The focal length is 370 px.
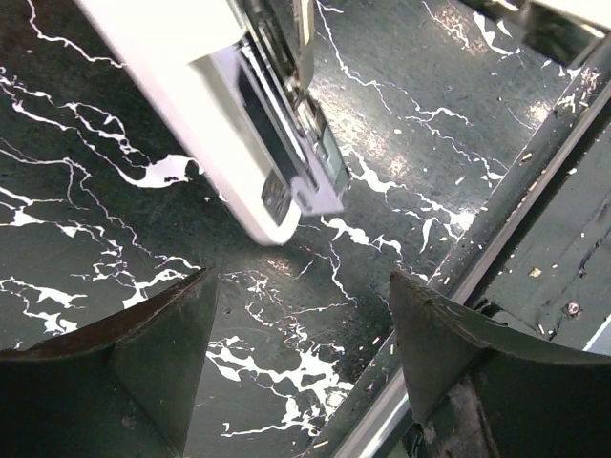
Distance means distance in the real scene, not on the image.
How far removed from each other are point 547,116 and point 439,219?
0.369ft

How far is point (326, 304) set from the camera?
234 millimetres

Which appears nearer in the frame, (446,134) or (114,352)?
(114,352)

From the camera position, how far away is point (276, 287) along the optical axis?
222 mm

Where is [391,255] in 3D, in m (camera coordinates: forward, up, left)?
(0.236, -0.014, -0.054)

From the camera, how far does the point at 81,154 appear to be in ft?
0.58

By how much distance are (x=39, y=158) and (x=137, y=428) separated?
149mm

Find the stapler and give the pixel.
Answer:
[215, 125]

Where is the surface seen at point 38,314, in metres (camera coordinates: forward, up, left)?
(0.191, -0.043, 0.140)

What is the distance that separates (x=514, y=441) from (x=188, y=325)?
0.09 metres

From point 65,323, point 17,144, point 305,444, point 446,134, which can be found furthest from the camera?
point 305,444

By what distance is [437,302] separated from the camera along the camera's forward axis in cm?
10.8

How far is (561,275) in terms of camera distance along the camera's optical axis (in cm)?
27.4

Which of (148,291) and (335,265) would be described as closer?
(148,291)

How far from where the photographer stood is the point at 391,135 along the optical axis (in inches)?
8.41

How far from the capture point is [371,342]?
251 mm

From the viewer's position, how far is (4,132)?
0.545 feet

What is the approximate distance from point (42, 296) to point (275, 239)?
0.15 m
